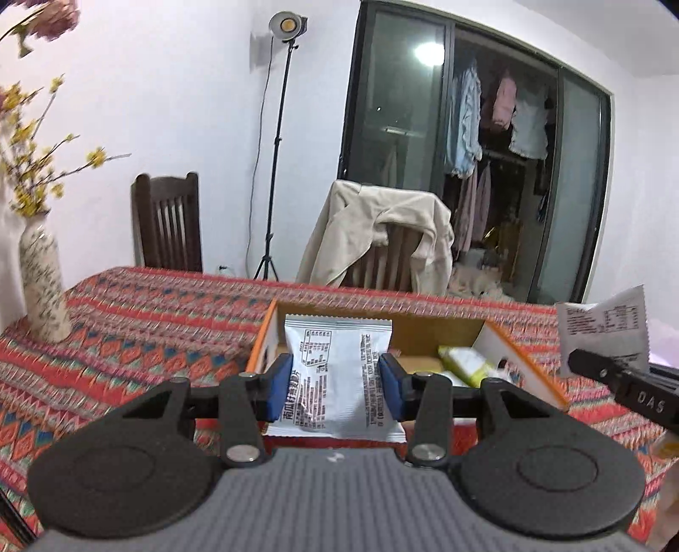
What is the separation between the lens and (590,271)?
7.252 ft

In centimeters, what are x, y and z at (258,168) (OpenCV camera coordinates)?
(-45.0, -65.7, 170.9)

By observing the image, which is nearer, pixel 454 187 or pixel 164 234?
pixel 164 234

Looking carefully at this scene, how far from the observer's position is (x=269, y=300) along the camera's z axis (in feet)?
1.993

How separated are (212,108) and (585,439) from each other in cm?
145.0

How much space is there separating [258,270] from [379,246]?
0.932 m

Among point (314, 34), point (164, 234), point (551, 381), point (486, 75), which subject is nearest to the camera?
point (551, 381)

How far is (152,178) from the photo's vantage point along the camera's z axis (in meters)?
0.789

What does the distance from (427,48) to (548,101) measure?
1.665 metres

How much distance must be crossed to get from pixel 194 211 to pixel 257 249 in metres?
0.794

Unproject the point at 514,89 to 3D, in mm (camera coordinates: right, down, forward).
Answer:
(1595, -1735, 2137)

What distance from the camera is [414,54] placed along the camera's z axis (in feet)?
5.678

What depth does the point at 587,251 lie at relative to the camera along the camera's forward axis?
2169 mm

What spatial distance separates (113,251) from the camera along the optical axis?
2.167 ft

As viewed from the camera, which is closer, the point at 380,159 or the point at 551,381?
the point at 551,381

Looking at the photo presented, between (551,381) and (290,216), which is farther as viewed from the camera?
(290,216)

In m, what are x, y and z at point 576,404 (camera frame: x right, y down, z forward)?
(0.363, 0.183, 0.352)

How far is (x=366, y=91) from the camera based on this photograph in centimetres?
181.1

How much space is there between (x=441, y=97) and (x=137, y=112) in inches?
74.29

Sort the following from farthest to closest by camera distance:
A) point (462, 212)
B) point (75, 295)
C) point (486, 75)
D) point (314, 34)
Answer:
point (462, 212) → point (486, 75) → point (314, 34) → point (75, 295)

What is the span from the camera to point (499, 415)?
7.2 centimetres

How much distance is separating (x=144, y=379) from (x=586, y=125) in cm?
318.0

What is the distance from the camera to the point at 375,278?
1315 millimetres
